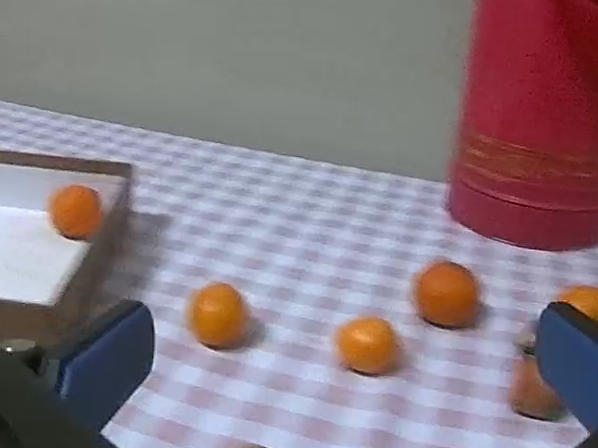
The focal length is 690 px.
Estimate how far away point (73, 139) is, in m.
0.664
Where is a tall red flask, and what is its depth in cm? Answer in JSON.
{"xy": [537, 93], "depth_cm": 50.4}
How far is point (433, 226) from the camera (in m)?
0.554
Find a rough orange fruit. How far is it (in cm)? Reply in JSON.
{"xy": [218, 310], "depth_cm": 35.1}
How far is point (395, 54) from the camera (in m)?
0.682
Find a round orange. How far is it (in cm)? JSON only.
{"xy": [445, 294], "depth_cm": 39.3}
